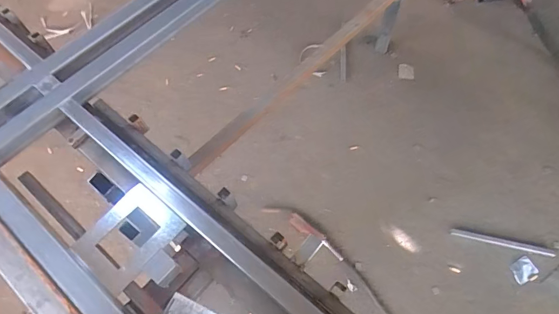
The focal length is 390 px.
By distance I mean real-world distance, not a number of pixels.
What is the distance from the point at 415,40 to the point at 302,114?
2.298ft

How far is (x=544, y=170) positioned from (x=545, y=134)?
0.17 metres

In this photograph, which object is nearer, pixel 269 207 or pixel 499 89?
pixel 269 207

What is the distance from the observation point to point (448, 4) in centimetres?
184.0

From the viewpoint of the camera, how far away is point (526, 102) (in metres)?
1.66

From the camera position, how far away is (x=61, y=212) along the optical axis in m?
0.65

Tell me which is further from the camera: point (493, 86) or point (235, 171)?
point (493, 86)

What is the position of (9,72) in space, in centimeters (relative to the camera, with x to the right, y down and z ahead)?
(-57.6, -18.1, 83.2)

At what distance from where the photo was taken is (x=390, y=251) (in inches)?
53.90

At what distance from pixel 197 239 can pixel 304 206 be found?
0.85 meters

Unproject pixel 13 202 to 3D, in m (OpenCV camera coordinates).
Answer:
(-0.444, 0.075, 0.651)

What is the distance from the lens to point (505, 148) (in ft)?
5.09

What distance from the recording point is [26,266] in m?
0.59

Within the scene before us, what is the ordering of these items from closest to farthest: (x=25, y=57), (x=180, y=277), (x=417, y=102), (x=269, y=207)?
(x=180, y=277)
(x=25, y=57)
(x=269, y=207)
(x=417, y=102)

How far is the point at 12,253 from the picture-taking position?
1.953 ft

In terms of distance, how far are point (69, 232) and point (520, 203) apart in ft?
4.85

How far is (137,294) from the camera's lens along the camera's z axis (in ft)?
1.98

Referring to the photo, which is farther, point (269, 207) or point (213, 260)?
point (269, 207)

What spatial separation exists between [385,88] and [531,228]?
0.78 metres

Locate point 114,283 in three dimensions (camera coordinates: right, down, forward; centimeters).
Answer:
(-25.5, 19.6, 60.0)

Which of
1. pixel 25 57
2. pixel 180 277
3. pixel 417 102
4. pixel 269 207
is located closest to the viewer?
pixel 180 277

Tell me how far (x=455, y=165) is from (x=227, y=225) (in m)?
1.16

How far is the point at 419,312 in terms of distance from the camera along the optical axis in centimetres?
128.6
